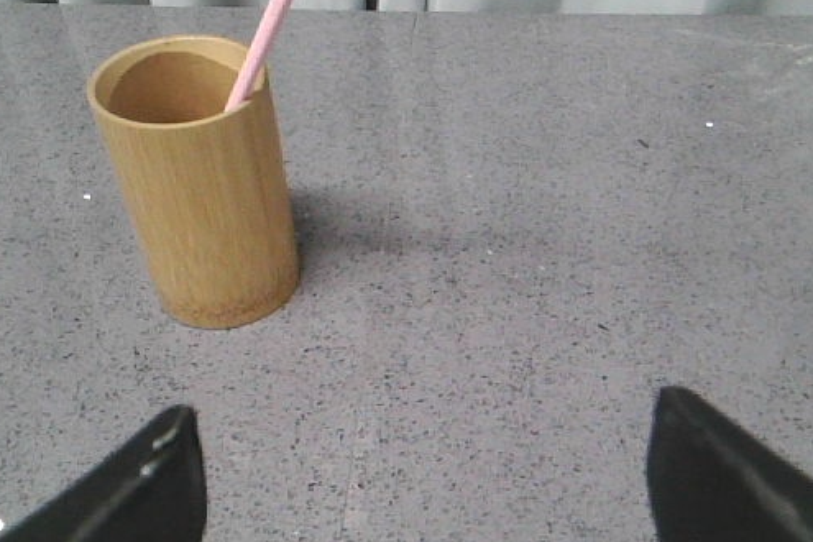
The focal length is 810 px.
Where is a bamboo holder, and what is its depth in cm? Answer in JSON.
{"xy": [201, 173], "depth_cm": 35.2}
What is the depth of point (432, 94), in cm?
59.5
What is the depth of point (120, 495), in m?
0.09
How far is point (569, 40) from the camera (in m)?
0.65
